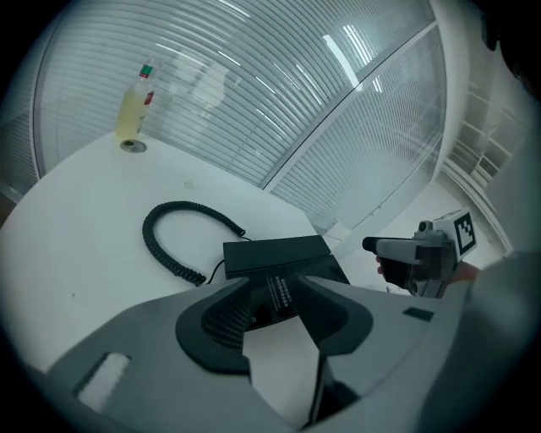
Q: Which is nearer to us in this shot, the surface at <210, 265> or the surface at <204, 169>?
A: surface at <210, 265>
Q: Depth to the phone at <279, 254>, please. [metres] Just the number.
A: 0.192
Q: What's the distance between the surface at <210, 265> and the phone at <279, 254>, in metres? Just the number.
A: 0.104
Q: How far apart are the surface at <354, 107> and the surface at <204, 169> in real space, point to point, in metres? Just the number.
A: 0.596
